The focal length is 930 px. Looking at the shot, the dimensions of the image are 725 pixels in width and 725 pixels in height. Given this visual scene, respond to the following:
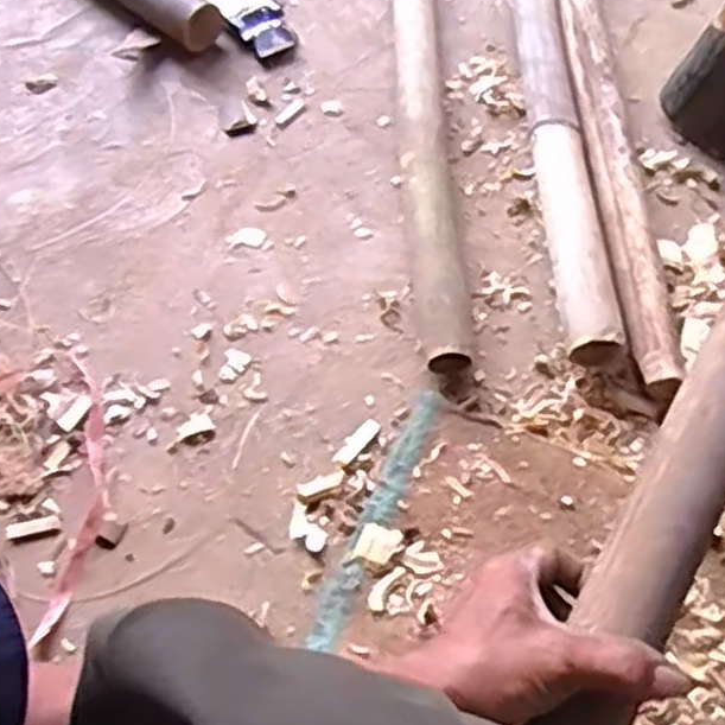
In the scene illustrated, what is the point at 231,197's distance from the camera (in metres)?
0.871

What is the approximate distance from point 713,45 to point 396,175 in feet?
1.002

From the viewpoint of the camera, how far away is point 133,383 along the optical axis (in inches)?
30.11

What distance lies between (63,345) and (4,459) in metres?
0.111

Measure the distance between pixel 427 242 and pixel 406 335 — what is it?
8.2 centimetres

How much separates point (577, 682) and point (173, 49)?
74.9cm

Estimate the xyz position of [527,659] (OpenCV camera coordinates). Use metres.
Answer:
(0.078, 0.141, 0.460)

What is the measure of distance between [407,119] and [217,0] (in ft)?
0.891

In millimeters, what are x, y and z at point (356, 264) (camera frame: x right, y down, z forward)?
(-7, -91, 835)

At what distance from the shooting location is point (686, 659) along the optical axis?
2.194 ft

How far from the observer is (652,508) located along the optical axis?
52.6 cm

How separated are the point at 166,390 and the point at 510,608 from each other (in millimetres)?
383

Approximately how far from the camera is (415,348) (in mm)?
788

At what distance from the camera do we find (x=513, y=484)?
28.50 inches

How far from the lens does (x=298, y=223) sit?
85.4 cm

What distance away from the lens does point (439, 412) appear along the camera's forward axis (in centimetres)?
75.6

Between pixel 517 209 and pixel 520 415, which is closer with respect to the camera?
pixel 520 415

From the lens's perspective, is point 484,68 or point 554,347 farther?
point 484,68

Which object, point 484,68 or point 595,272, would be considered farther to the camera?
point 484,68

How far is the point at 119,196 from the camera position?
34.22 inches

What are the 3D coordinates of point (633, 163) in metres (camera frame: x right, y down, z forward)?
(0.245, -0.183, 0.845)
